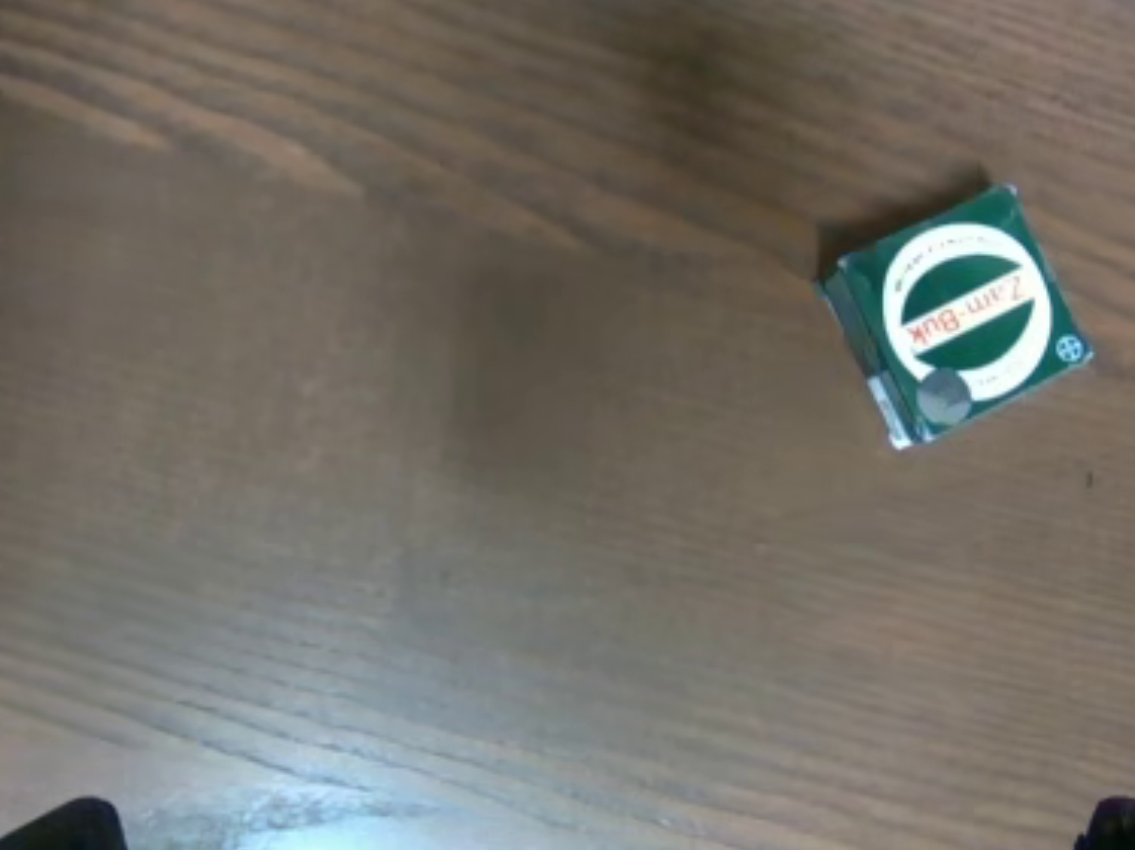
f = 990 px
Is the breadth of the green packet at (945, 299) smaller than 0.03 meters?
no
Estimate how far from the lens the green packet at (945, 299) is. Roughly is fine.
Approximately 31 centimeters.
